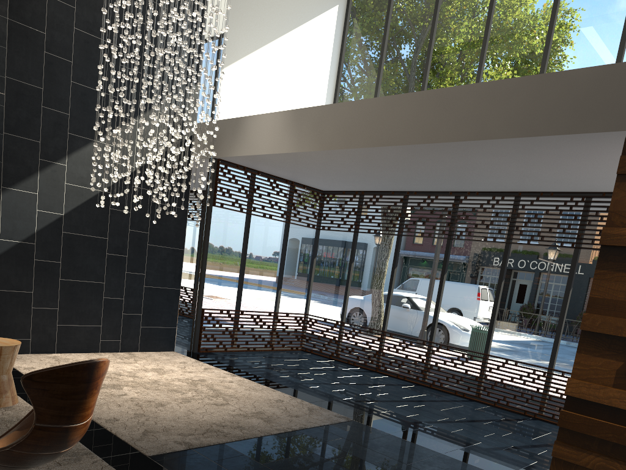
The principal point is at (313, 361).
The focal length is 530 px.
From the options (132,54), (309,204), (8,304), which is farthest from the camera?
(309,204)

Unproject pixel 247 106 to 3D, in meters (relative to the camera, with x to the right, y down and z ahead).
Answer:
(-0.96, -3.72, 7.70)

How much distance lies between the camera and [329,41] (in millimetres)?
8531

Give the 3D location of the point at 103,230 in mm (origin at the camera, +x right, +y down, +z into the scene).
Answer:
(-2622, -1639, 6583)

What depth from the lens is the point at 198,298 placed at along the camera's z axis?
7.77 metres

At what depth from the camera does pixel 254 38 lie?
24.7ft

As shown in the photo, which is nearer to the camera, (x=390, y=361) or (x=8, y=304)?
(x=8, y=304)

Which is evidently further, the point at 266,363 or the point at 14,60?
the point at 266,363

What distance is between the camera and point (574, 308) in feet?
21.0

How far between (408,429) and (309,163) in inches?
146

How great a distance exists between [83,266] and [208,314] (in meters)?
1.97

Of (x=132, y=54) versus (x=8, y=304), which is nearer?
(x=132, y=54)

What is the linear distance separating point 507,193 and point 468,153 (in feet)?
6.39

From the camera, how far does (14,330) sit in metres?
6.10

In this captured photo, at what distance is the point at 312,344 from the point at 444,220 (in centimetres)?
308

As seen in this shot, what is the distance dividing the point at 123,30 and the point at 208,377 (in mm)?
4225

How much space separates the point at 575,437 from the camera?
1500 mm

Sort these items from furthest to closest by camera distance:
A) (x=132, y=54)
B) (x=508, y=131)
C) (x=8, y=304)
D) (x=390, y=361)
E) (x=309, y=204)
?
1. (x=309, y=204)
2. (x=390, y=361)
3. (x=8, y=304)
4. (x=132, y=54)
5. (x=508, y=131)

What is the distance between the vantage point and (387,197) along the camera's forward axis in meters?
8.23

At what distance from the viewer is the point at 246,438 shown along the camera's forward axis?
4407 millimetres

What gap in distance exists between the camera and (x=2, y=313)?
5.97 meters

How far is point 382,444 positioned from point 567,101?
10.6 feet

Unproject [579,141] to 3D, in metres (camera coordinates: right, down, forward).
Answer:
(2.21, -1.82, 4.37)
